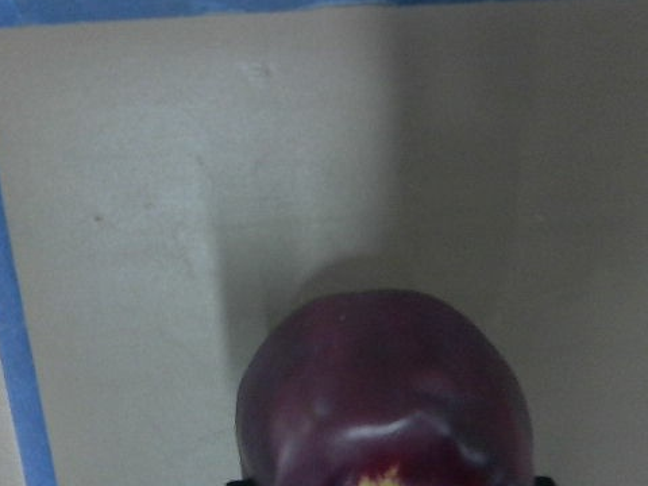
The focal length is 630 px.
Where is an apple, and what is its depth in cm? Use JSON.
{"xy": [384, 436], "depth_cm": 12.8}
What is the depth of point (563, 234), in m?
0.186
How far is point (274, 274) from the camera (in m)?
0.186
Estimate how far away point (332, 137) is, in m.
0.176
